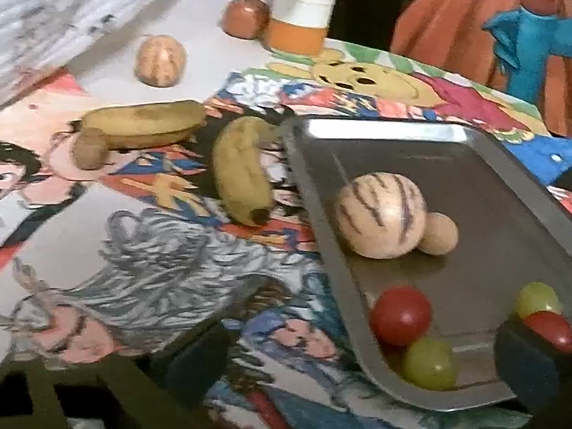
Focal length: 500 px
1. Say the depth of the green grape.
21.1 cm.
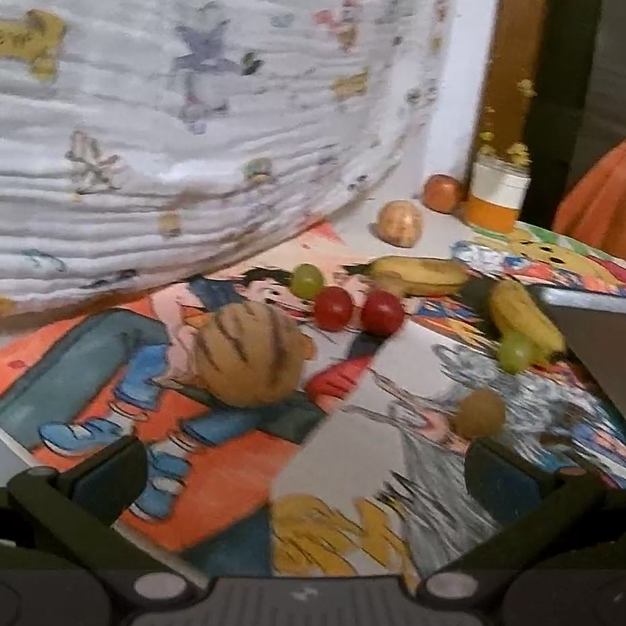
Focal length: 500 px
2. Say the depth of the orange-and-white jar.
65.9 cm.
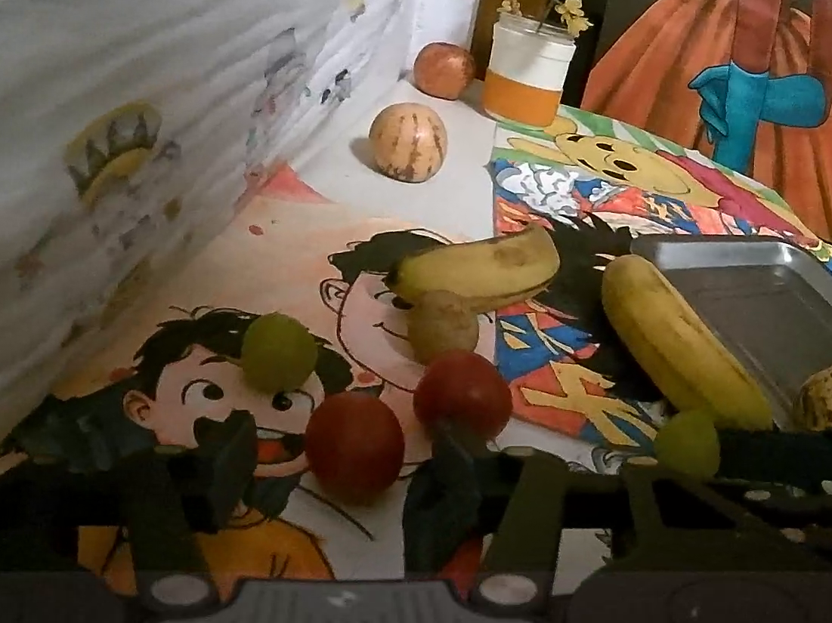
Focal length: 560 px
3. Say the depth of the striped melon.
34.1 cm.
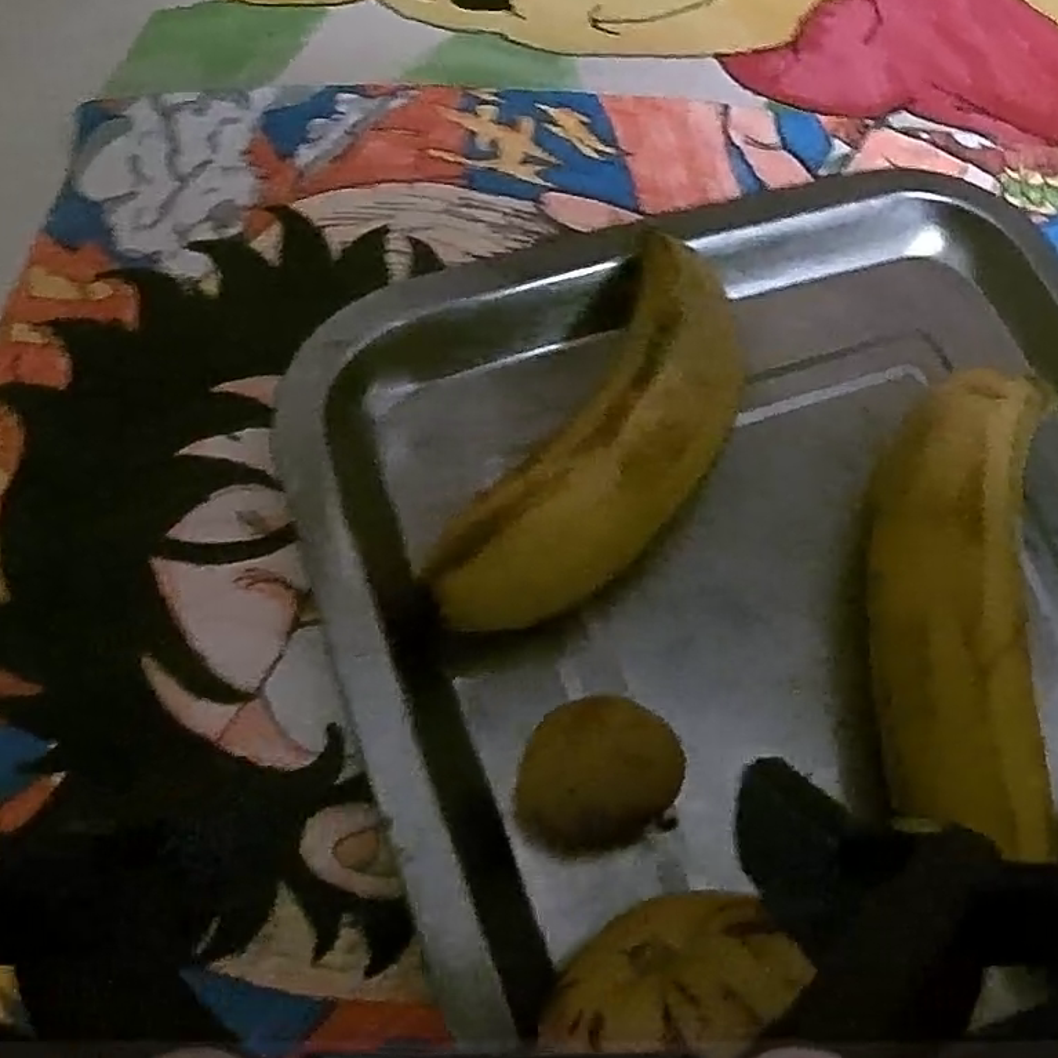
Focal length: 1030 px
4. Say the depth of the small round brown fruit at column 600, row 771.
18.0 cm.
